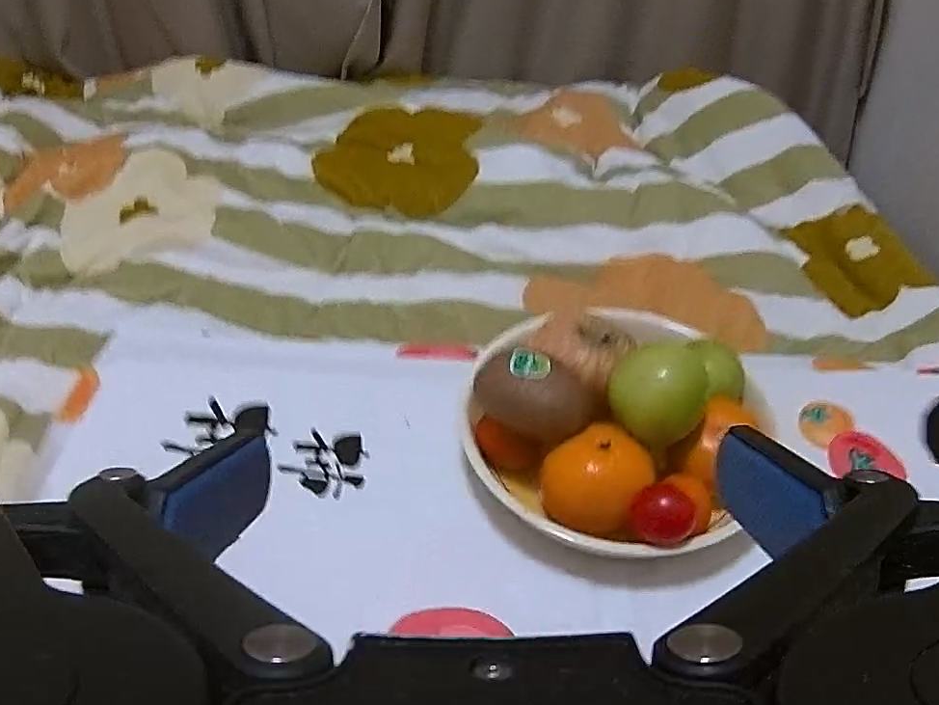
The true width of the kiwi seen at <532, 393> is 1.7 in.
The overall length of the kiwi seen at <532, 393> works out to 2.5 in.
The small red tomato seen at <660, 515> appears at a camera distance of 13.3 in.
